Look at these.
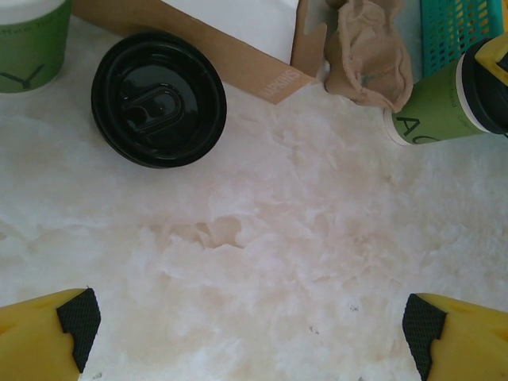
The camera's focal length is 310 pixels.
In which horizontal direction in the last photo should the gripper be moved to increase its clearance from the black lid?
Right.
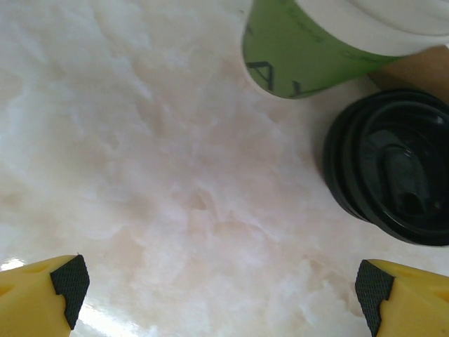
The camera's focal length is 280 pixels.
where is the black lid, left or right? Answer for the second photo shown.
Right.
